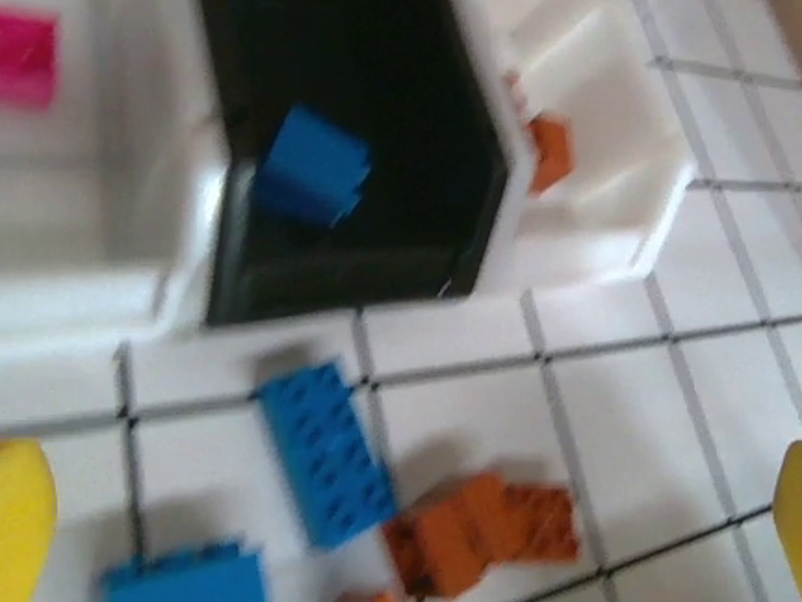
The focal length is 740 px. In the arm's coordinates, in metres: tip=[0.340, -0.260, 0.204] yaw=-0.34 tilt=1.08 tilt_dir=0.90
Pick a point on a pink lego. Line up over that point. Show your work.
Pink lego: at (10, 45)
Where the gripper would land: (117, 564)
Offset right in the picture: about -0.072 m
Offset up in the picture: about 0.170 m
Picture right, in the arm's axes = (cos(yaw), sin(yaw)) = (cos(-0.34), sin(-0.34)) = (0.943, -0.333)
Picture up, in the arm's axes = (-sin(yaw), cos(yaw)) = (0.333, 0.943)
Move = offset right * picture right + offset up * picture up = -0.072 * (0.943, -0.333) + 0.170 * (0.333, 0.943) = (-0.011, 0.184) m
New position = tip + move = (0.340, -0.260) + (-0.011, 0.184) = (0.329, -0.076) m
Length of the move = sqrt((-0.011)^2 + 0.184^2) = 0.184 m
Lined up before moving (within 0.02 m)? 0.184 >= 0.02, so no
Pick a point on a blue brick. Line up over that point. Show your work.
Blue brick: at (340, 484)
Where the gripper would land: (117, 564)
Offset right in the picture: about 0.075 m
Offset up in the picture: about 0.031 m
Picture right, in the arm's axes = (cos(yaw), sin(yaw)) = (cos(-0.34), sin(-0.34)) = (0.943, -0.333)
Picture up, in the arm's axes = (-sin(yaw), cos(yaw)) = (0.333, 0.943)
Move = offset right * picture right + offset up * picture up = 0.075 * (0.943, -0.333) + 0.031 * (0.333, 0.943) = (0.081, 0.004) m
New position = tip + move = (0.340, -0.260) + (0.081, 0.004) = (0.421, -0.256) m
Length of the move = sqrt(0.081^2 + 0.004^2) = 0.081 m
Lined up before moving (within 0.02 m)? 0.081 >= 0.02, so no
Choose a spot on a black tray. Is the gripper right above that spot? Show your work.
Black tray: at (327, 13)
Where the gripper would land: (117, 564)
Offset right in the picture: about 0.058 m
Offset up in the picture: about 0.264 m
Picture right, in the arm's axes = (cos(yaw), sin(yaw)) = (cos(-0.34), sin(-0.34)) = (0.943, -0.333)
Picture up, in the arm's axes = (-sin(yaw), cos(yaw)) = (0.333, 0.943)
Move = offset right * picture right + offset up * picture up = 0.058 * (0.943, -0.333) + 0.264 * (0.333, 0.943) = (0.143, 0.230) m
New position = tip + move = (0.340, -0.260) + (0.143, 0.230) = (0.483, -0.030) m
Length of the move = sqrt(0.143^2 + 0.230^2) = 0.271 m
Lined up (within 0.02 m)? 0.271 >= 0.02, so no
